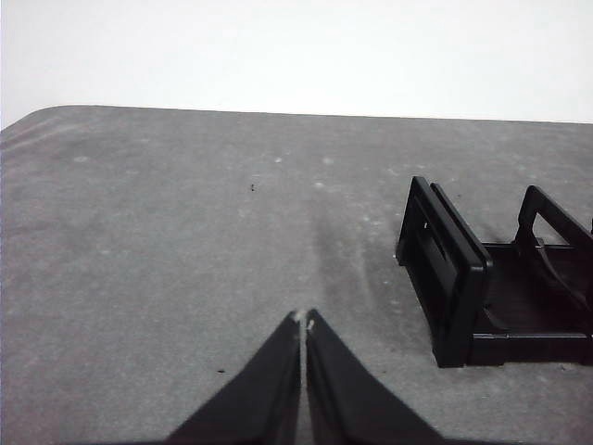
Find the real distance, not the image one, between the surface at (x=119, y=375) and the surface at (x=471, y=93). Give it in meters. 0.681 m
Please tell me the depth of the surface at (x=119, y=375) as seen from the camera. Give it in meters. 0.249 m
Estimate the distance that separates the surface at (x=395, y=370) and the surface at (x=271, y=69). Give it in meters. 0.548 m
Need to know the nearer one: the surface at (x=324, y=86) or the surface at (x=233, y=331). the surface at (x=233, y=331)
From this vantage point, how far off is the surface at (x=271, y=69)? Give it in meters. 0.679 m
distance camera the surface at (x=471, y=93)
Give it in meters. 0.713 m
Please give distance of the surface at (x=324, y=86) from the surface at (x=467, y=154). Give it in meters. 0.256 m
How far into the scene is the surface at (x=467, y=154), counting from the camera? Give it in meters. 0.588 m
